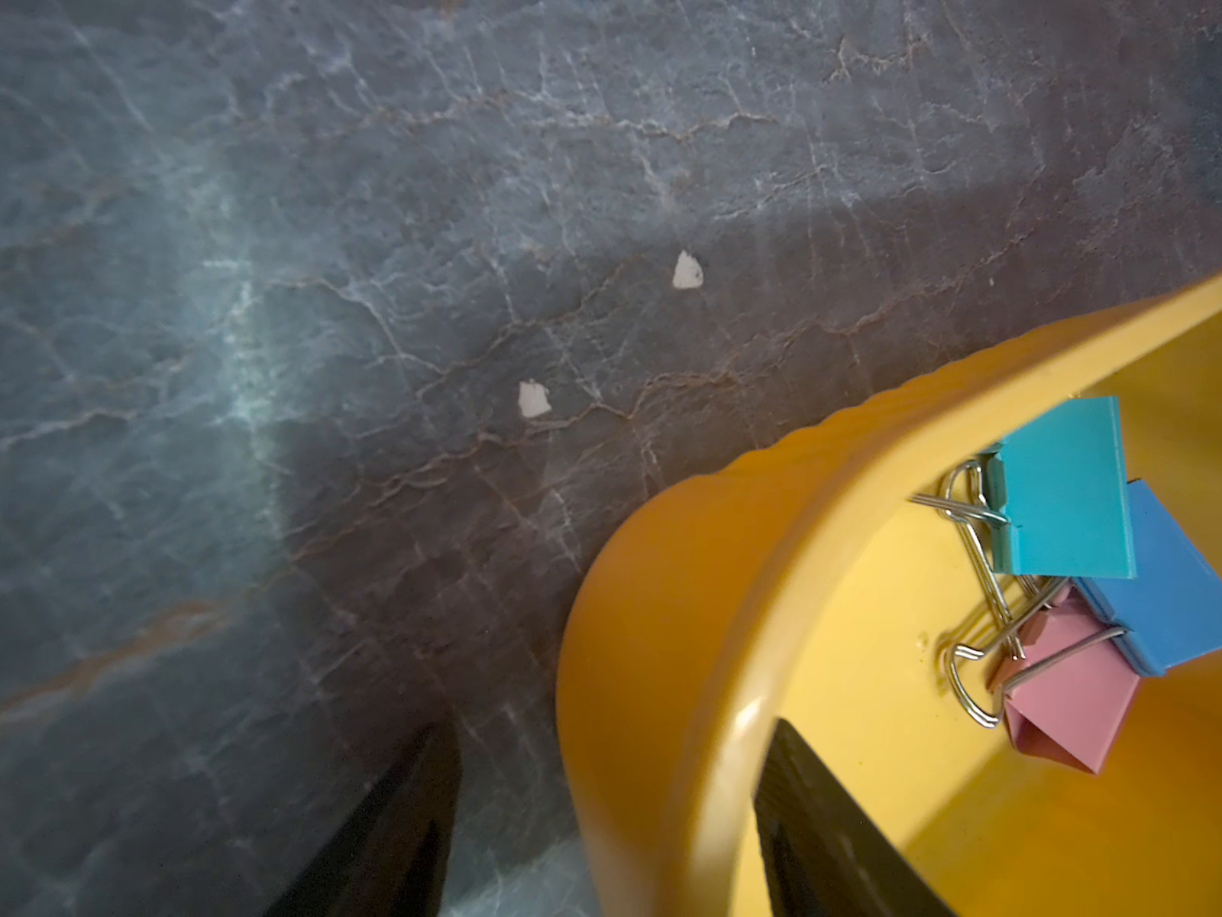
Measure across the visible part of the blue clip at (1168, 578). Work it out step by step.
True size ≈ 3.6 cm
Opposite edges: (1111, 623), (1200, 554)
Apparent size = √((1200 - 1111)² + (623 - 554)²) = 113 px
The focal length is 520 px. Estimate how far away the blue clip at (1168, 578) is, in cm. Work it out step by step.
Depth = focal length × true size / apparent size = 520 × 3.6 / 113 = 16.6 cm
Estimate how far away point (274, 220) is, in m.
0.085
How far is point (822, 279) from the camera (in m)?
0.140
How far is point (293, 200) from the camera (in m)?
0.087
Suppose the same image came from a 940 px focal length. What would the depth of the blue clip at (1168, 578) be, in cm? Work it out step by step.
Depth = focal length × true size / apparent size = 940 × 3.6 / 113 = 29.9 cm
